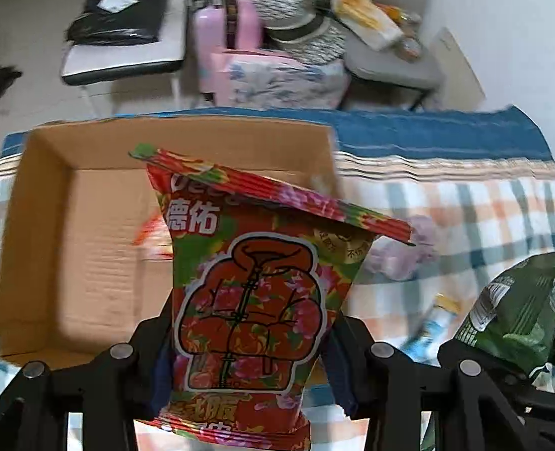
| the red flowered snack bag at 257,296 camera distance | 8.7 centimeters |
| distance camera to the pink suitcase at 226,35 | 88.1 centimeters |
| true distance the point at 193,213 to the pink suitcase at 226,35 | 102.9 centimeters |
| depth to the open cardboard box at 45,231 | 29.4 centimeters |
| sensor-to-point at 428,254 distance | 36.5 centimeters |
